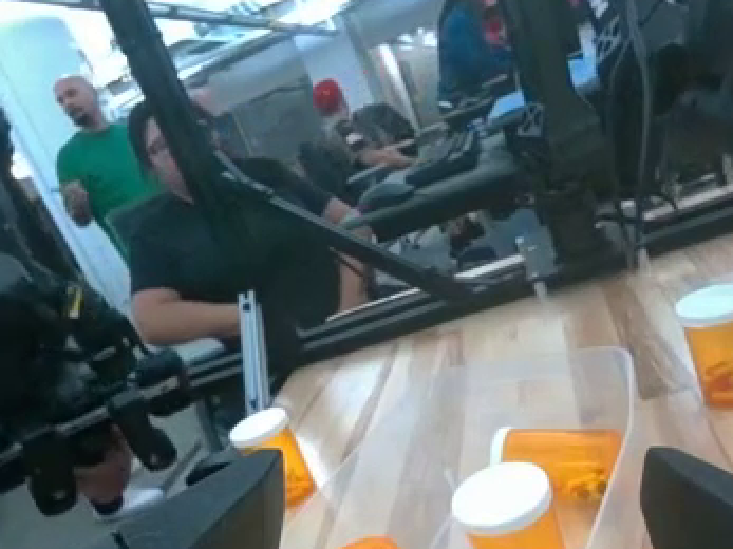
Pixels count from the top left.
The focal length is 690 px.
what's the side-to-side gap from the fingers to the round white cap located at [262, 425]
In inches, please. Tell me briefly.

Estimate: 4.5 in to the left.

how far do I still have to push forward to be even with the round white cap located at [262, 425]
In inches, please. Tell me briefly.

14.3 in along the approach axis.

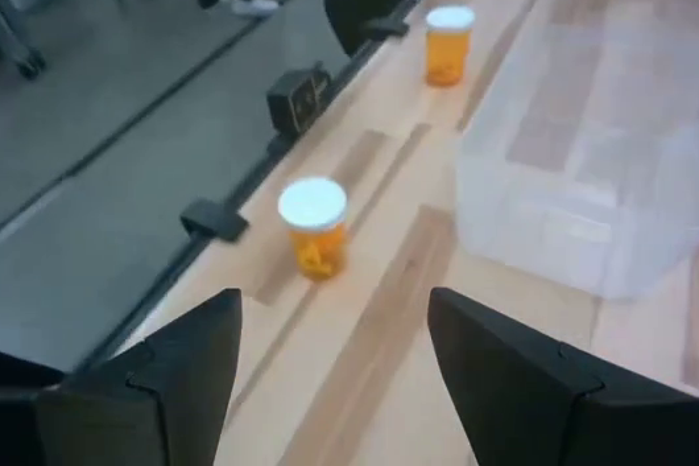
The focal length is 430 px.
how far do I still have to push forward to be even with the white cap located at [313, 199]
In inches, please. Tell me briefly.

6.8 in along the approach axis.

